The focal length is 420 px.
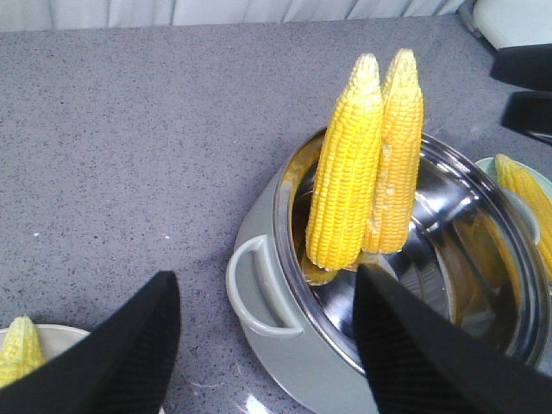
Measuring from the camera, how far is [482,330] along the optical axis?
0.354m

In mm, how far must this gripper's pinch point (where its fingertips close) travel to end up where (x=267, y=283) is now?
176

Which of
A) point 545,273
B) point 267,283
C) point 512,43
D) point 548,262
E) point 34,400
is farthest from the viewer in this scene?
point 512,43

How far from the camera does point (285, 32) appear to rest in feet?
2.123

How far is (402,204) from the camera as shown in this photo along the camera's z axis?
367mm

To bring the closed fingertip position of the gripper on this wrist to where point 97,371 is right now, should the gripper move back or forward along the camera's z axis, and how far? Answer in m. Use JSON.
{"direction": "back", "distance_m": 0.051}

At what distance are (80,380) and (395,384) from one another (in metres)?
0.062

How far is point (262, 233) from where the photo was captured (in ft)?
1.002

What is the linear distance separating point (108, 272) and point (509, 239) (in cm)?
35.3

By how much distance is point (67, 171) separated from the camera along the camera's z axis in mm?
419

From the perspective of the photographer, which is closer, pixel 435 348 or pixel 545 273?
pixel 435 348

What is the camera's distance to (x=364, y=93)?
0.310 m

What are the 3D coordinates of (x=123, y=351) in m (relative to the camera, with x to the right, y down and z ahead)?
(-0.025, 0.029, 0.076)

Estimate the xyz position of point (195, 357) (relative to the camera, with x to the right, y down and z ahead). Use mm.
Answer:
(-59, 143, 365)

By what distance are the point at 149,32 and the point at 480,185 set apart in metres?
0.433

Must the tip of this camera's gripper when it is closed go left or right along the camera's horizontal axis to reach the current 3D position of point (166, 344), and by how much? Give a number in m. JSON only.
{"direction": "left", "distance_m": 0.024}

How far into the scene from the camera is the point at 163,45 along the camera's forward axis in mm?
551

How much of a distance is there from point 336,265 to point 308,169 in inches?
3.47

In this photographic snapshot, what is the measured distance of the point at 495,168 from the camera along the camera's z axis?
1.929 feet

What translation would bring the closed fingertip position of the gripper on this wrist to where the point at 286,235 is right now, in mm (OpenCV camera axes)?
(15, 1, 172)

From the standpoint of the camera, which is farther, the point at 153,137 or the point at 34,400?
the point at 153,137

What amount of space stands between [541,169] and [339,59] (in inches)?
13.98

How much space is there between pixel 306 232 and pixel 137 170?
19.1cm

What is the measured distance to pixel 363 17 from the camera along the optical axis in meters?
0.732

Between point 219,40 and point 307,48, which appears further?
point 307,48

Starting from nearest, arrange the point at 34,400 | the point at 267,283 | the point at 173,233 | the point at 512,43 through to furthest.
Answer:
the point at 34,400 < the point at 267,283 < the point at 173,233 < the point at 512,43

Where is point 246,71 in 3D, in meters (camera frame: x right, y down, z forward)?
(-0.025, -0.160, 0.573)
